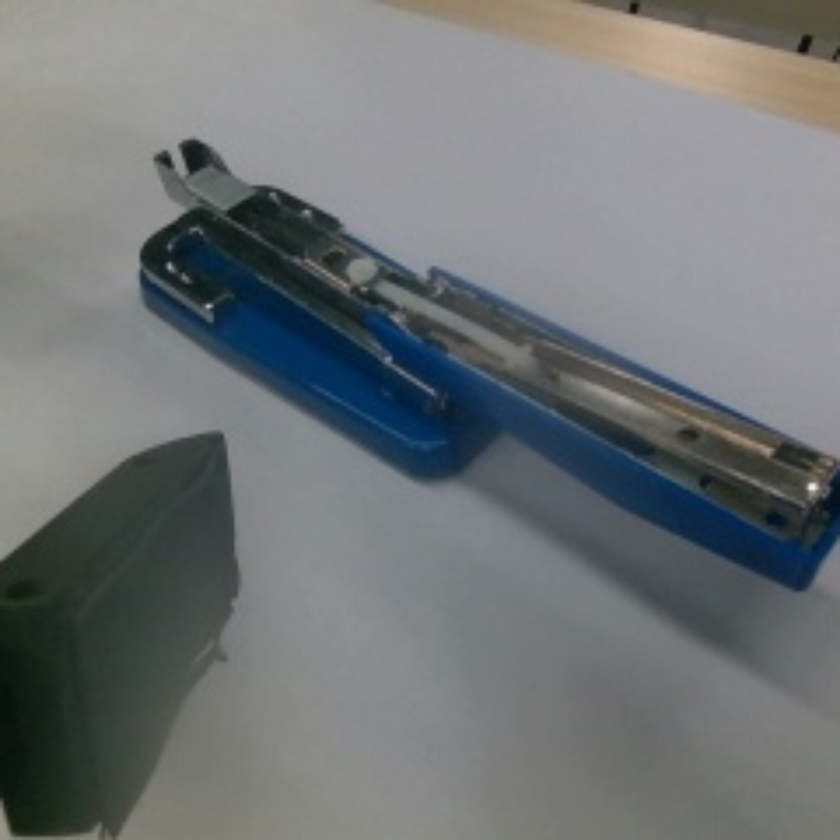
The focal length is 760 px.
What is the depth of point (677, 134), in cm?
29.0
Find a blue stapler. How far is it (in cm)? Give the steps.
Pixel: (393, 348)
Opposite edges: (435, 474), (518, 308)
Size in pixels = sqrt((518 - 435)^2 + (474 - 308)^2) = 186 px
Physical size: about 4.5 cm
Distance from the camera = focal length * physical size / size in pixels = 760 * 4.5 / 186 = 18.4 cm
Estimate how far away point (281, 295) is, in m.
0.209
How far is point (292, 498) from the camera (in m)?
0.189
